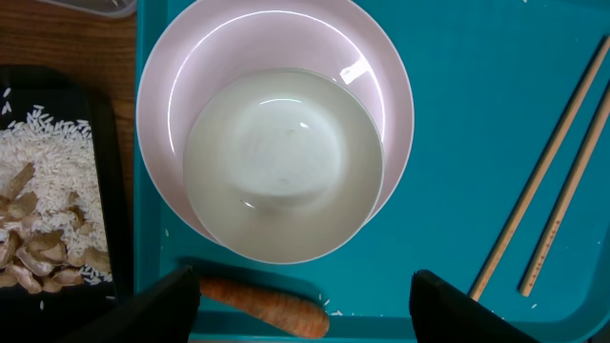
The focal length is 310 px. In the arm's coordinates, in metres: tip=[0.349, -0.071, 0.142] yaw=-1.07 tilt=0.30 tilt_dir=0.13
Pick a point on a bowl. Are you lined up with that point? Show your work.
Bowl: pixel (282, 158)
Going straight down, the gripper lands at: (283, 184)
Error right in the picture ≈ -0.001 m
Error up in the picture ≈ 0.020 m
Picture right, in the arm's axes = (cos(yaw), sin(yaw)) = (cos(-1.07), sin(-1.07)) = (0.480, -0.877)
Picture up, in the arm's axes = (-sin(yaw), cos(yaw)) = (0.877, 0.480)
Move = error right · picture right + error up · picture up = -0.001 · (0.480, -0.877) + 0.020 · (0.877, 0.480) = (0.017, 0.010) m
New position = tip + move = (0.349, -0.071) + (0.017, 0.010) = (0.366, -0.061) m
Distance to move = √(0.017² + 0.010²) = 0.01972 m
Lined up (within 0.02 m)? 0.01972 < 0.02, so yes
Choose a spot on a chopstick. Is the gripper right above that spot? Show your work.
Chopstick: pixel (558, 137)
Going straight down, the gripper lands at: (283, 184)
Error right in the picture ≈ 0.227 m
Error up in the picture ≈ 0.036 m
Picture right, in the arm's axes = (cos(yaw), sin(yaw)) = (cos(-1.07), sin(-1.07)) = (0.480, -0.877)
Picture up, in the arm's axes = (-sin(yaw), cos(yaw)) = (0.877, 0.480)
Move = error right · picture right + error up · picture up = 0.227 · (0.480, -0.877) + 0.036 · (0.877, 0.480) = (0.141, -0.182) m
New position = tip + move = (0.349, -0.071) + (0.141, -0.182) = (0.490, -0.253) m
Distance to move = √(0.141² + (-0.182)²) = 0.230 m
Lined up (within 0.02 m)? 0.230 ≥ 0.02, so no
